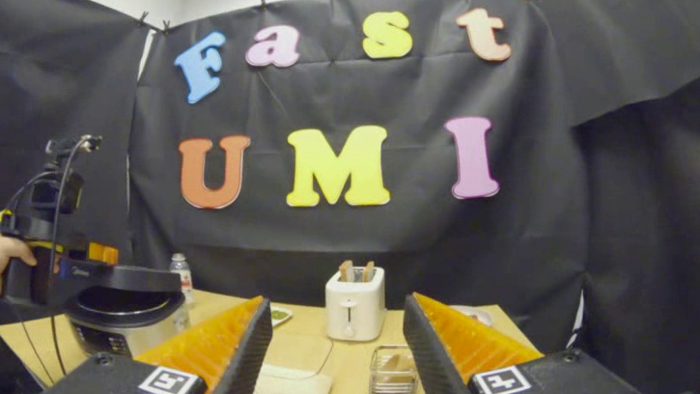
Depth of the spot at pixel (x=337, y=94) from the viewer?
Close to 41.0 inches.
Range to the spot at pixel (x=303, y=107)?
The spot at pixel (x=303, y=107) sits about 41.4 inches away.
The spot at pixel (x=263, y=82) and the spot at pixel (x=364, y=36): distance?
Estimated: 17.2 inches.
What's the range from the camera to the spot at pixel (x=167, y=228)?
I'd say 41.3 inches.
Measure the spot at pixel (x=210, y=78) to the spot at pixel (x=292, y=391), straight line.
~48.2 inches
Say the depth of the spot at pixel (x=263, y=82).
That's 42.0 inches.
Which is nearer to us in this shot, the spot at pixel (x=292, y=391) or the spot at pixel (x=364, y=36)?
The spot at pixel (x=292, y=391), by the look of it.
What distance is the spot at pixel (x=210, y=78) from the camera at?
Maybe 42.6 inches.
